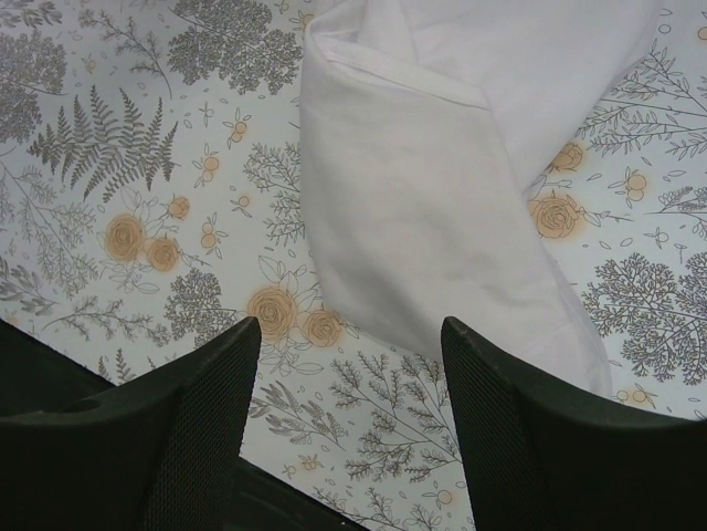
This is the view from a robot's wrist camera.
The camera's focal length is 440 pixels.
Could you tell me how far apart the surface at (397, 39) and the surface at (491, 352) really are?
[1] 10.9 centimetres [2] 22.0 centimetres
[2]

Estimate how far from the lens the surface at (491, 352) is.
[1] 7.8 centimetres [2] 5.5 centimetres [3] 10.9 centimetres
[3]

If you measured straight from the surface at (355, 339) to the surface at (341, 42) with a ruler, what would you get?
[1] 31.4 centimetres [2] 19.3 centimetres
[2]

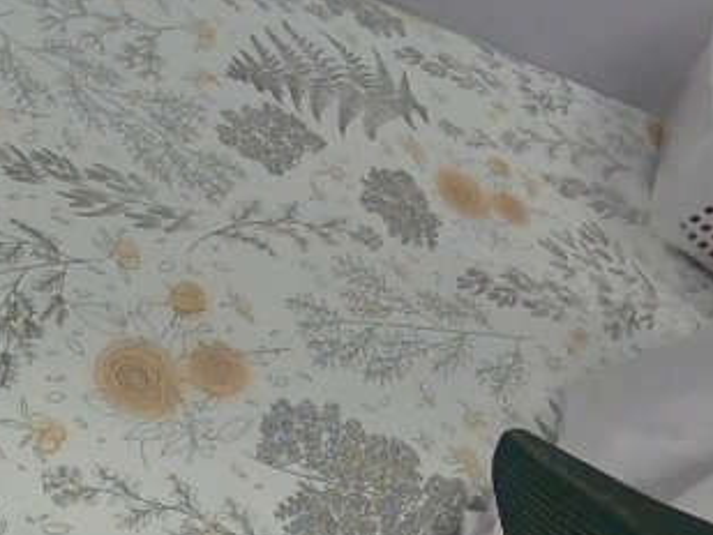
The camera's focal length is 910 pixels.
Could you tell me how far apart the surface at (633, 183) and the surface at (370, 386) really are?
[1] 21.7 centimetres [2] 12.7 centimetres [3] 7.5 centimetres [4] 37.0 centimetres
[4]

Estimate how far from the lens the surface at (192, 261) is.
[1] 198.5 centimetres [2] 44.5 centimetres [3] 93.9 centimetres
[2]

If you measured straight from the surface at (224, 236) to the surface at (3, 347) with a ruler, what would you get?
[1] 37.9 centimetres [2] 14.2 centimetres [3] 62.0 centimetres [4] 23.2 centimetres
[2]

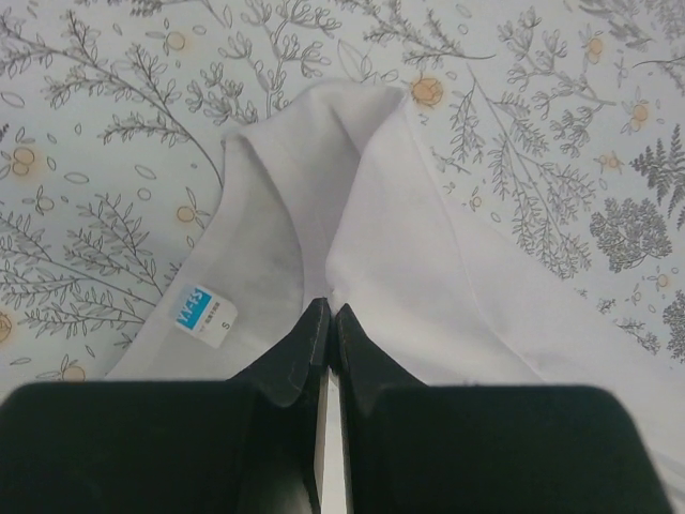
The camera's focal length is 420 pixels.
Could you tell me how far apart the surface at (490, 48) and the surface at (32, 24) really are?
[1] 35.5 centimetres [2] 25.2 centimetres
[2]

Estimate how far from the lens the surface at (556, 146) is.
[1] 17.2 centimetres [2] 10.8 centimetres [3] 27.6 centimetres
[3]

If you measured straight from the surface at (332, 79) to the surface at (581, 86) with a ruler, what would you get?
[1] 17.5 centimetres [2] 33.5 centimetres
[1]

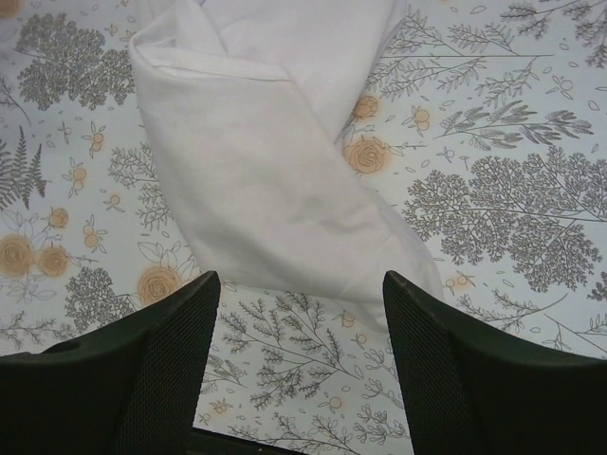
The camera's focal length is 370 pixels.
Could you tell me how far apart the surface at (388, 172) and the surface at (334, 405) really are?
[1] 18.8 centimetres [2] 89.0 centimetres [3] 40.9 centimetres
[1]

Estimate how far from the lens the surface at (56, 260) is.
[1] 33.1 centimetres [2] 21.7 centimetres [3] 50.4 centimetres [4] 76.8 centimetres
[1]

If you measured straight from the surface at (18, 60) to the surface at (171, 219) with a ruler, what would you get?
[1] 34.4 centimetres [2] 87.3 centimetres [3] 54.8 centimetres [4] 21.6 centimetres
[4]

